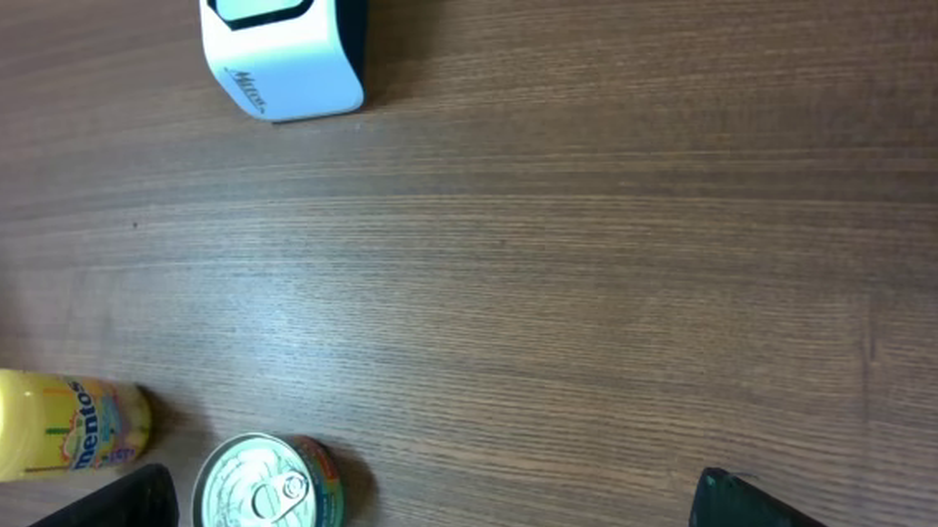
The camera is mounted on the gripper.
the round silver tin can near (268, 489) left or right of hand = left
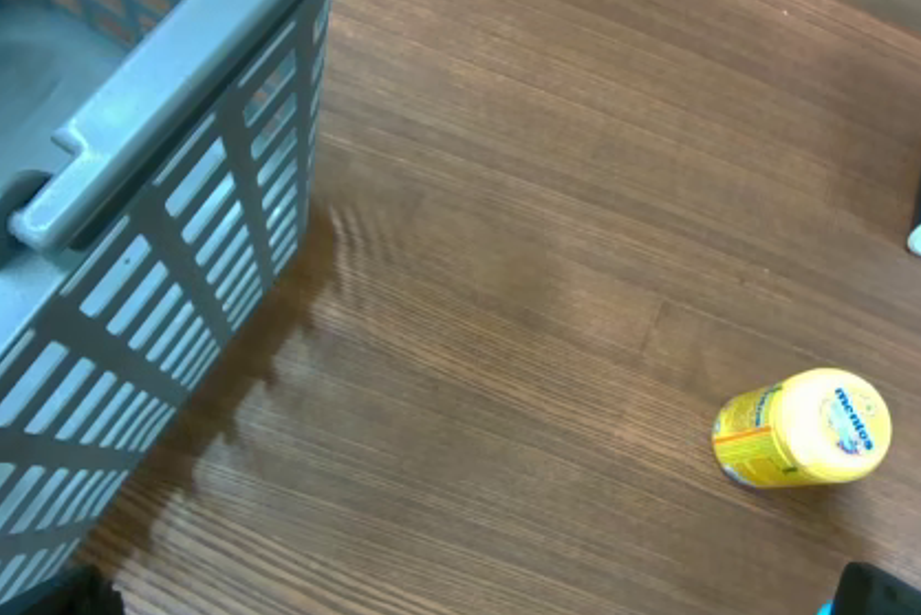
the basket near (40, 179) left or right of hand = left
